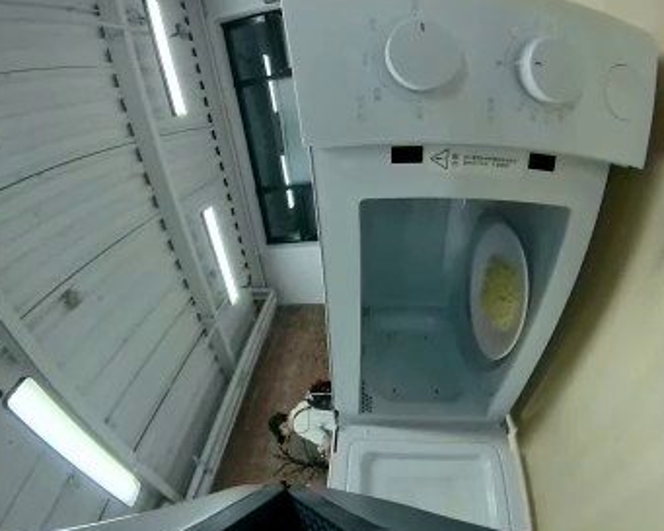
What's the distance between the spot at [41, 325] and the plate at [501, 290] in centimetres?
246 cm.
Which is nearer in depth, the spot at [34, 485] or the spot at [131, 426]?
The spot at [34, 485].
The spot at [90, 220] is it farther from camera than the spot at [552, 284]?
Yes.
